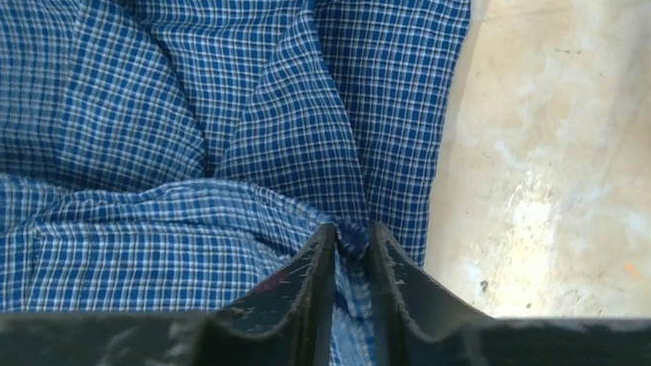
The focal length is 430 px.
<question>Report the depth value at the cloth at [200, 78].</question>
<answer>235 millimeters</answer>
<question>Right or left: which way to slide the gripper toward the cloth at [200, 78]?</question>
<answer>Left</answer>
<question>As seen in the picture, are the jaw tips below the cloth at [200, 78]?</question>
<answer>Yes</answer>
